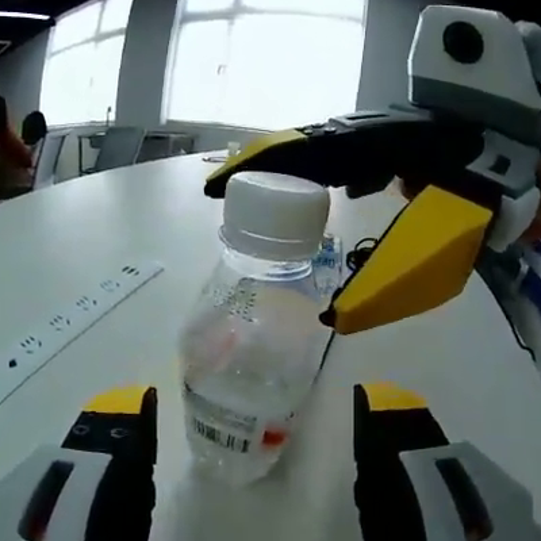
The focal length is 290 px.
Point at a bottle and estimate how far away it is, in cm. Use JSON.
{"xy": [252, 333], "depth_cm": 8.8}
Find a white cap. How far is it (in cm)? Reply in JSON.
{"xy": [276, 214], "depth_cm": 7.7}
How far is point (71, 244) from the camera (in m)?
0.399
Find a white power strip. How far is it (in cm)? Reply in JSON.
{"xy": [35, 346], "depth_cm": 20.8}
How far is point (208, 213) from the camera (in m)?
0.610
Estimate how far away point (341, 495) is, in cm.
14.0
